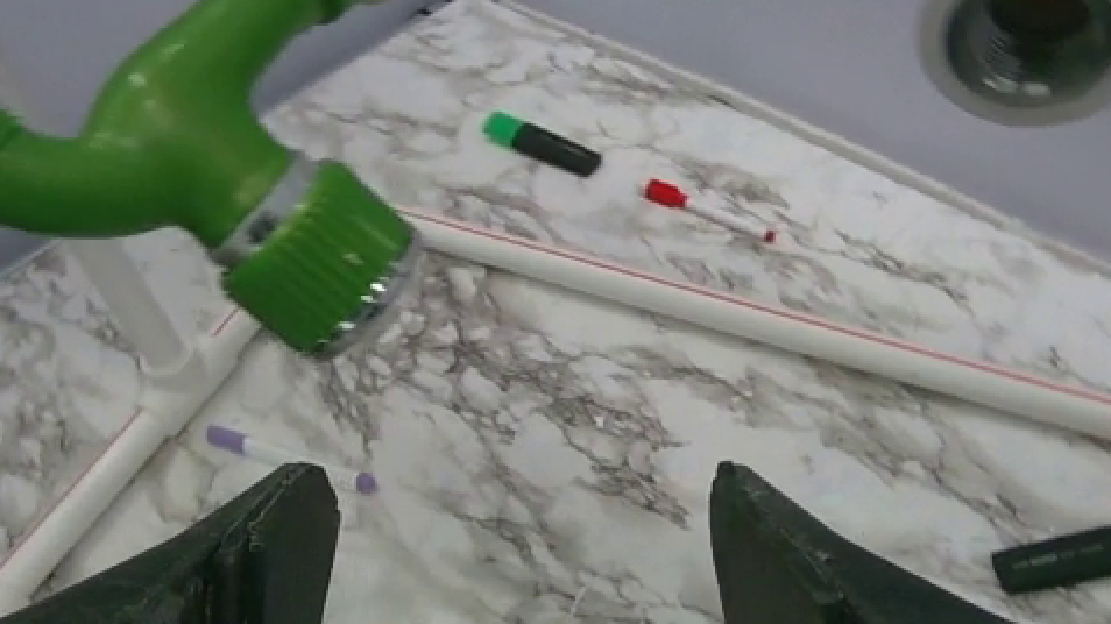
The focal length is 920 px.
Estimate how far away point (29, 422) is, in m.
0.624
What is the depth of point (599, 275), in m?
0.644
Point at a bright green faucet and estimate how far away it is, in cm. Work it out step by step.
Pixel: (171, 150)
Opposite edges: (139, 50), (349, 338)
Span in pixels = √((349 - 139)² + (338 - 50)²) = 356 px
True span ≈ 6.7 cm
Distance from the camera = focal length · true span / span in pixels = 920 · 6.7 / 356 = 17.3 cm
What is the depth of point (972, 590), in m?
0.478
